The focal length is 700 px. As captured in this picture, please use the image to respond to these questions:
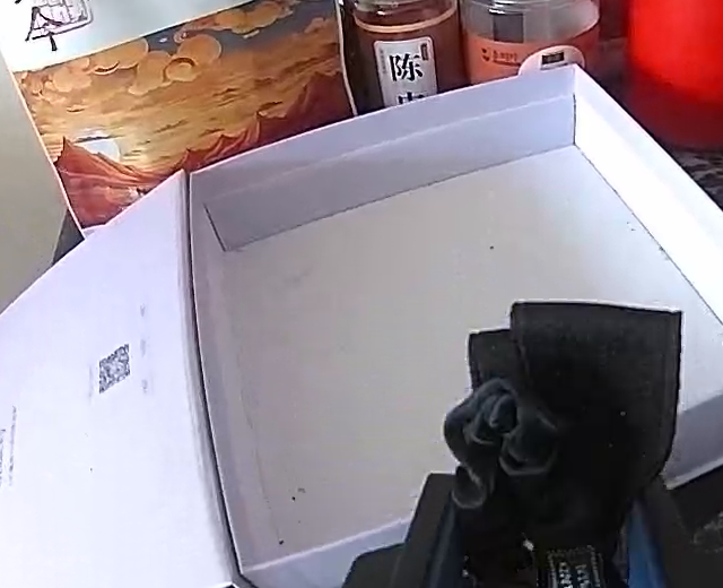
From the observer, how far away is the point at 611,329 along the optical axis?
99 mm

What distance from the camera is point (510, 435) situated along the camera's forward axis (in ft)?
0.34

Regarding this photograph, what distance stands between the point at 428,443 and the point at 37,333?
0.22m

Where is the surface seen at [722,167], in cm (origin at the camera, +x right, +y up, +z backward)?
(21.4, 7.8, -37.3)

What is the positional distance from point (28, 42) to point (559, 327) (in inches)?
13.02

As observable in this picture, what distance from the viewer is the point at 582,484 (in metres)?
0.10

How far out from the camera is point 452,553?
98 mm

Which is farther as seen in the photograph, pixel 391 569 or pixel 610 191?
pixel 610 191

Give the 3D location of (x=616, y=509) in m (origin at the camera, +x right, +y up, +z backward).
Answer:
(0.040, -0.035, -0.103)

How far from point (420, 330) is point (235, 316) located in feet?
0.33

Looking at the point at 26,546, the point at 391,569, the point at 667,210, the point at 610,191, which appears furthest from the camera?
the point at 610,191

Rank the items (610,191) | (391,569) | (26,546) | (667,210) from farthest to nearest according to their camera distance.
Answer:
(610,191), (667,210), (26,546), (391,569)

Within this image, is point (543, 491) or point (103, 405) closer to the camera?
point (543, 491)

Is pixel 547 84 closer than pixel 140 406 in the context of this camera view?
No

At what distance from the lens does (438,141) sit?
1.255 ft

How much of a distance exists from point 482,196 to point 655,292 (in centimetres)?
11.6

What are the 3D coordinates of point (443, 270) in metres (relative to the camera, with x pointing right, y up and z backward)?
(0.041, 0.012, -0.350)

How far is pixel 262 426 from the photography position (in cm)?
31.0

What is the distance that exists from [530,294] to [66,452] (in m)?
0.23

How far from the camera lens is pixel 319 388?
1.041 feet

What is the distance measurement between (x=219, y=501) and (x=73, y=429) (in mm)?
99

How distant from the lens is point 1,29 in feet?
1.04

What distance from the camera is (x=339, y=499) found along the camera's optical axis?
277 millimetres
